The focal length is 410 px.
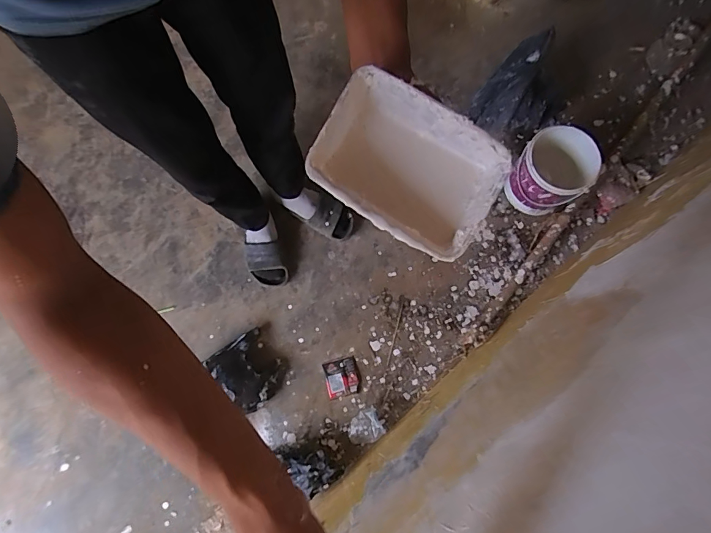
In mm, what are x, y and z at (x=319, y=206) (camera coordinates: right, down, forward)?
(-97, -163, 1114)

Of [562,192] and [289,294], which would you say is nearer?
[562,192]

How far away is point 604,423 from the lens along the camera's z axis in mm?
397

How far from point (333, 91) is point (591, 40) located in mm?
799

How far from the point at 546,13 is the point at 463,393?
1.177 m

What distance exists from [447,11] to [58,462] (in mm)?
1686

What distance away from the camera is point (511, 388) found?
0.669 m

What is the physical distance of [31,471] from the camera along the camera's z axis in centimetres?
103.1

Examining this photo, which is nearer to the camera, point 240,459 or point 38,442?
point 240,459

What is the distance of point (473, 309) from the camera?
3.653 ft

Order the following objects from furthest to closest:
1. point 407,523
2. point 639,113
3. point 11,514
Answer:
1. point 639,113
2. point 11,514
3. point 407,523

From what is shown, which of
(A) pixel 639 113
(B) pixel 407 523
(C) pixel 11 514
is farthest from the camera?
(A) pixel 639 113

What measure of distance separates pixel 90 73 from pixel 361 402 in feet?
2.909

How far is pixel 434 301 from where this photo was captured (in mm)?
1125

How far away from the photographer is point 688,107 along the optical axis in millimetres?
1187

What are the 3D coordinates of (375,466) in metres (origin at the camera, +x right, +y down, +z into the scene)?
(0.044, 0.442, 0.907)

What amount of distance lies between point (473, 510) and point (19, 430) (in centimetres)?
117.1

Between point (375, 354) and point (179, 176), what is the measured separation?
0.650m

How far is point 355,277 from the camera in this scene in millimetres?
1138

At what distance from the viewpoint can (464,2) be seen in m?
1.284

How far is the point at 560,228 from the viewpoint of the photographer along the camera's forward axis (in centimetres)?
111.5

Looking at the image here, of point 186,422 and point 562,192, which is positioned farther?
point 562,192

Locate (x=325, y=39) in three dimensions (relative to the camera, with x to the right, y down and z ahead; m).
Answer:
(-0.091, -0.699, 1.266)
